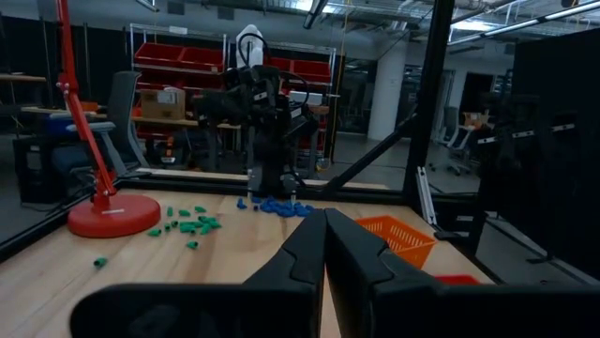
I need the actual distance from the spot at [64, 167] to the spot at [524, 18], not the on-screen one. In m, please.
about 6.00 m

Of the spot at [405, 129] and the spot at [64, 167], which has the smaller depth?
the spot at [405, 129]

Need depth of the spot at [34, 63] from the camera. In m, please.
about 3.68 m

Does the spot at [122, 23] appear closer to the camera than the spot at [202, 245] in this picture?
no

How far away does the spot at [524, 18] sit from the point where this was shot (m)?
about 4.51 m

